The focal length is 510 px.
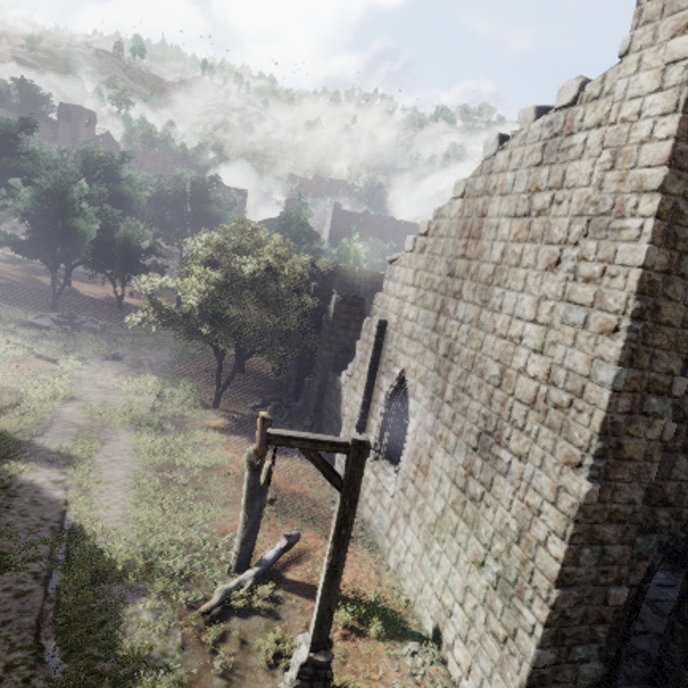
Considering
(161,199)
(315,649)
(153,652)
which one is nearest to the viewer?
(315,649)

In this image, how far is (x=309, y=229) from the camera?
165ft

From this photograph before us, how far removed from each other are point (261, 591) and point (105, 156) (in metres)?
55.7

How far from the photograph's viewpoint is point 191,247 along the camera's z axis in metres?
21.4

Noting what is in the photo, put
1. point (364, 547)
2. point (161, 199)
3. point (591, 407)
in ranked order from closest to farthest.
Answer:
point (591, 407) < point (364, 547) < point (161, 199)

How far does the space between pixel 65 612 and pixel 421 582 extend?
713cm

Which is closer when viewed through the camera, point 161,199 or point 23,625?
point 23,625

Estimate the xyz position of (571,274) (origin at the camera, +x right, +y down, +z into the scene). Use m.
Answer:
(3.76, -1.16, 8.09)

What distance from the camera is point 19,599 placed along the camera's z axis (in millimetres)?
10240

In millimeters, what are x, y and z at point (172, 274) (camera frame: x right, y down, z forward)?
(-21909, -9128, 67380)

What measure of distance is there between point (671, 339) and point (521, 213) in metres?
3.93

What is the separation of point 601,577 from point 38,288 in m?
46.6

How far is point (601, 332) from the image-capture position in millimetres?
6968

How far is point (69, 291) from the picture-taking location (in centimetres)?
4403

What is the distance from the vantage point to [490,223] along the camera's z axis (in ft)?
35.2

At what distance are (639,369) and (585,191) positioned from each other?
10.1 ft

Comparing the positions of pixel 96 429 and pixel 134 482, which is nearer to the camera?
pixel 134 482

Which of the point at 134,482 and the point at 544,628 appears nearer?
the point at 544,628

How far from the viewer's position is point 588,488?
22.6 ft

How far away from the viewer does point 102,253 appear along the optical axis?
39.8 m

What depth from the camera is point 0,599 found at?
400 inches

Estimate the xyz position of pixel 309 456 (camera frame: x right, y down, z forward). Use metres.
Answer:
(-0.49, 1.68, 7.72)

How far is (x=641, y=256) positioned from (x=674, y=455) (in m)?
3.53
